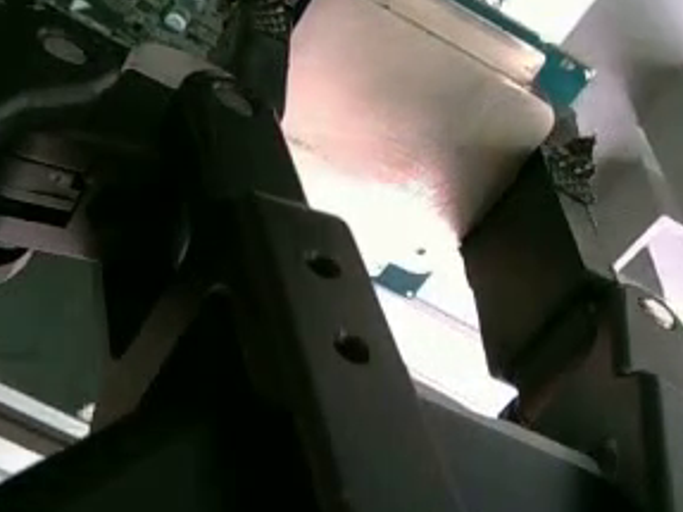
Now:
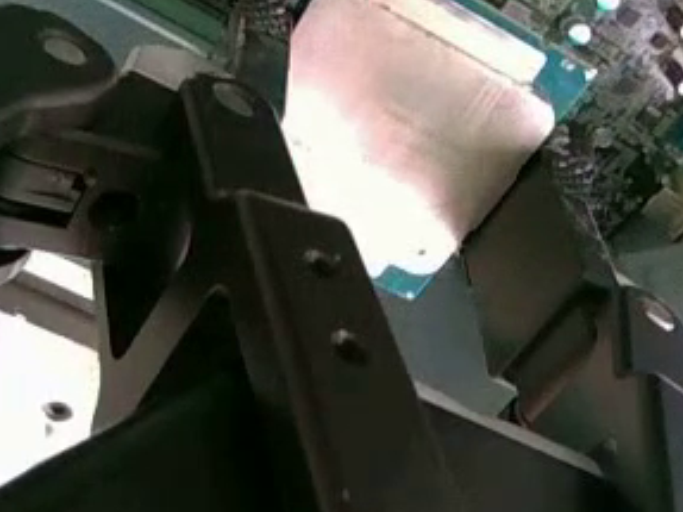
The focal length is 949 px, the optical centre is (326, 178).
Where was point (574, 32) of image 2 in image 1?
[170, 20]
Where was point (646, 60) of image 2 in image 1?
hidden
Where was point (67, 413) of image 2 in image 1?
out of view
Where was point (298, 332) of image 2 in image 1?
on the gripper
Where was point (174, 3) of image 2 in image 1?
out of view
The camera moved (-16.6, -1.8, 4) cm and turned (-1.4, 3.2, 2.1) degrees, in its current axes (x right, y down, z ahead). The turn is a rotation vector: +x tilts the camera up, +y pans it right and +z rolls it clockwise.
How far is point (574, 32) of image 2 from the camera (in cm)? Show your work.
In image 1: (170, 20)
Lens distortion: small
Without the rotation = (170, 20) rotated by (1.4, -3.2, -2.1) degrees = (108, 1)
Shift in x = 108 - 574 = -466 px
Pixels from centre = 108 - 326 = -218 px
Depth = (focal length × move right - pixels from centre × move ahead) / shift = (949 × (-16.6) - (-218) × 4) / (-466) = (-15753.4 - (-872)) / (-466) = -14881.4 / (-466) = 31.9 cm
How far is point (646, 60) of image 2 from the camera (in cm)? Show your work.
In image 1: hidden, so can't triangulate
Depth by eye ≈ 33.2 cm
